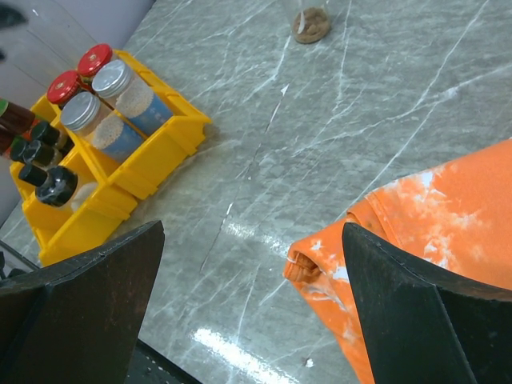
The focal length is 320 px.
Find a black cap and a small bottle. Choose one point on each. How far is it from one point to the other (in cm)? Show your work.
Black cap: at (33, 175), depth ≈ 41.0 cm
Small bottle: at (116, 83), depth ≈ 41.9 cm
Difference in the image plane ≈ 16.3 cm
Depth difference = 41.9 − 41.0 = 0.9 cm
Straight-line distance = √(difference in the image plane² + depth difference²) = √(16.3² + 0.9²) = 16.3 cm
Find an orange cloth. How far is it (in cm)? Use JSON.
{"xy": [446, 214], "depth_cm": 29.8}
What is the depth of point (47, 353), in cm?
7.2
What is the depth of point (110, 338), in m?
0.099
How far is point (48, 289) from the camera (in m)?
0.072
